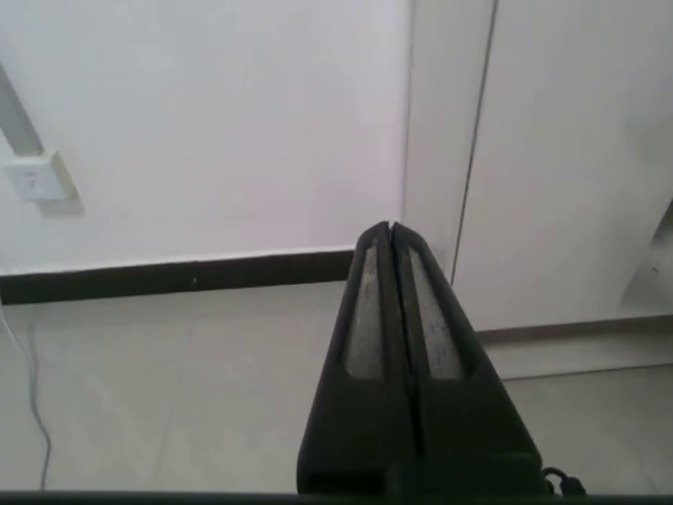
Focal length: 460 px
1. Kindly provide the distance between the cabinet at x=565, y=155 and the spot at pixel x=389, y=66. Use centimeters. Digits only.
29.9
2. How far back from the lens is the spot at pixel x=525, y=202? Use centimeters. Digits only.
49.4
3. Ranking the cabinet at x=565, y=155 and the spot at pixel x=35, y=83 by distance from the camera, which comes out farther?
spot at pixel x=35, y=83
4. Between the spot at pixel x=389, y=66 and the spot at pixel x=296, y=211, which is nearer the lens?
spot at pixel x=389, y=66
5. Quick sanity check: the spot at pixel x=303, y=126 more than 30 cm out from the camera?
yes
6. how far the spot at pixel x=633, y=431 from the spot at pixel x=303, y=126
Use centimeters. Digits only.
69.5
